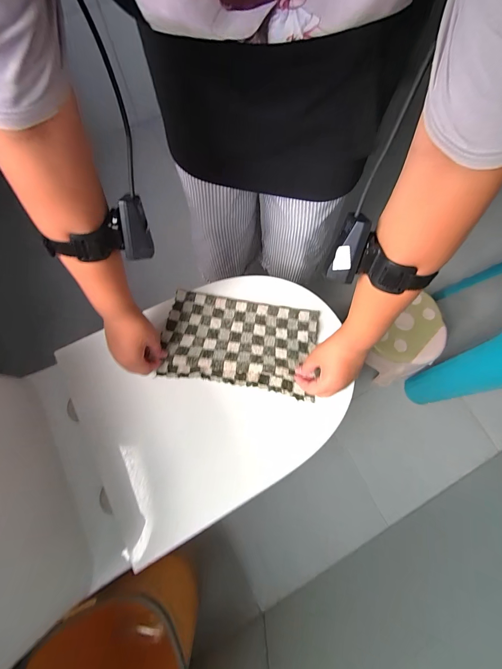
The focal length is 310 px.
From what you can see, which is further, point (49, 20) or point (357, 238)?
point (357, 238)

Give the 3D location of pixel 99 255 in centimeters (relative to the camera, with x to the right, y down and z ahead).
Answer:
(-17.1, -8.9, 34.5)

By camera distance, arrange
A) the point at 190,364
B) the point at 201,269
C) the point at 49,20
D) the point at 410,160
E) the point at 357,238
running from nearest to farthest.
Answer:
the point at 49,20 → the point at 410,160 → the point at 357,238 → the point at 190,364 → the point at 201,269

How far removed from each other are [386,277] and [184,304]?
1.146 ft

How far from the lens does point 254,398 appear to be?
509 millimetres

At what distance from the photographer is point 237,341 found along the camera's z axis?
52.8 cm

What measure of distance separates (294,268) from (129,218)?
0.427m

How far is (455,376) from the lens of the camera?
78.8 centimetres

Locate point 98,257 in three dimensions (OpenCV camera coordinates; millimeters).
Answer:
(-172, -87, 347)

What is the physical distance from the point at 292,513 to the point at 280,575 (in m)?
0.157

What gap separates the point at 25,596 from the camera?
0.358 metres

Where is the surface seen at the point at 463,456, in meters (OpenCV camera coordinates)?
(0.641, 0.368, 0.925)

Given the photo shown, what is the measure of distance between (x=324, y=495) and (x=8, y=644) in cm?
81.3

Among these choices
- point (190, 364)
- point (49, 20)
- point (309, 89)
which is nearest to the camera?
point (49, 20)

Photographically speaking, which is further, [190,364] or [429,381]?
[429,381]

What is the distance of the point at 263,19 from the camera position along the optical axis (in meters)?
0.226

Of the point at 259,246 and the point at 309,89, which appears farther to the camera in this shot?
the point at 259,246

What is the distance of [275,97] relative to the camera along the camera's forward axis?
402 millimetres

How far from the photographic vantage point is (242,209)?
22.85 inches

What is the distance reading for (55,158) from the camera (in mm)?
270

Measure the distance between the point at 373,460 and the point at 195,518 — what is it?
0.702 meters

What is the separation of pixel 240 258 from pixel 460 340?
869 millimetres

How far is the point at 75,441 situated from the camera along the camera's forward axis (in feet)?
1.774
